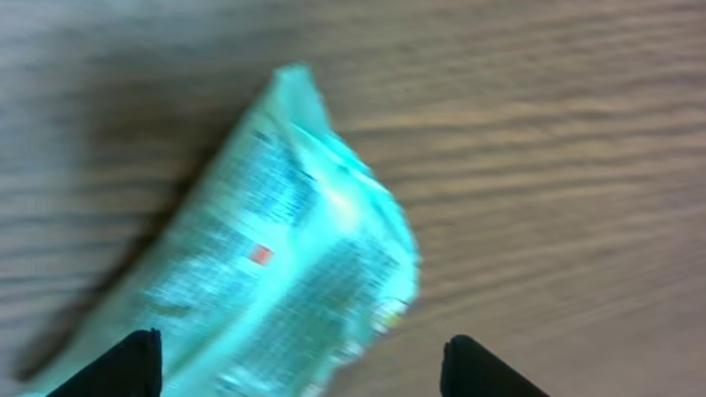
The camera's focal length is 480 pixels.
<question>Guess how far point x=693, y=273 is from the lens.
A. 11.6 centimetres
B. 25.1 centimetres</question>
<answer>B</answer>
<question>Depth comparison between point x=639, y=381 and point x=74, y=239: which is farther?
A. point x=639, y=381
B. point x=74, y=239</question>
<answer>A</answer>
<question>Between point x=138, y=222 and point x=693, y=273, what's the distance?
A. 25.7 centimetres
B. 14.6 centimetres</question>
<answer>A</answer>
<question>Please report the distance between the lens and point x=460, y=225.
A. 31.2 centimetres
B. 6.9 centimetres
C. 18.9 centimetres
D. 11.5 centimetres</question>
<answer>C</answer>
